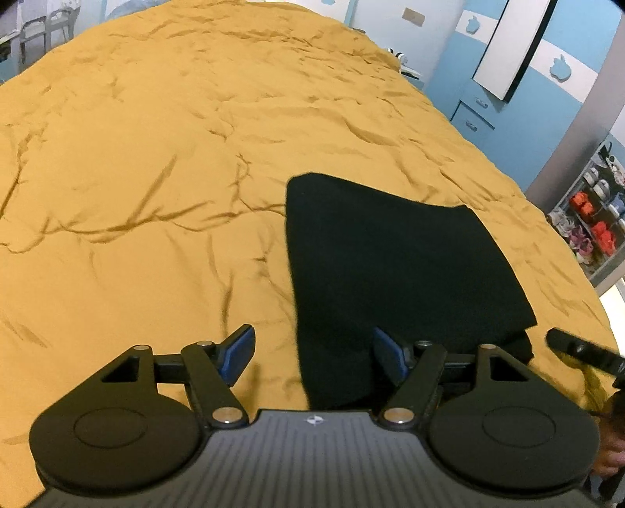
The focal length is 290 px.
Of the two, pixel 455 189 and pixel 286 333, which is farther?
pixel 455 189

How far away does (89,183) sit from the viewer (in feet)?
0.81

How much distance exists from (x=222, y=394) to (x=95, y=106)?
1.822ft

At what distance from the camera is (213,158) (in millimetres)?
314

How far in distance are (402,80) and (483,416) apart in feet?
3.79

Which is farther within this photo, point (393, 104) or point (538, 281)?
point (393, 104)

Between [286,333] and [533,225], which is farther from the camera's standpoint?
[533,225]

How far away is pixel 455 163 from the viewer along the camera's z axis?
468mm

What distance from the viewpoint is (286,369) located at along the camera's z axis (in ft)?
0.59

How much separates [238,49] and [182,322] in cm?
89.3

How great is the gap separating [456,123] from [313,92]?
157.2 centimetres

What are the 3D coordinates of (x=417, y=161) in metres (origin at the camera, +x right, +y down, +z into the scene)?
(0.163, -0.155, 0.422)

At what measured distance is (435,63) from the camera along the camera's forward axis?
66.17 inches

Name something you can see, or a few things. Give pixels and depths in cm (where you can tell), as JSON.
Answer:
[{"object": "mustard-yellow bedspread", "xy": [155, 175], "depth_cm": 27.4}, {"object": "black pants", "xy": [395, 274]}, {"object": "blue wardrobe", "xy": [558, 66]}]

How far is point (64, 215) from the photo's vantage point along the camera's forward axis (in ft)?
0.69

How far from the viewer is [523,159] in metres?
1.21

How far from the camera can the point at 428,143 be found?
1.642ft

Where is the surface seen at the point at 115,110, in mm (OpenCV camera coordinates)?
(-328, -248, 354)
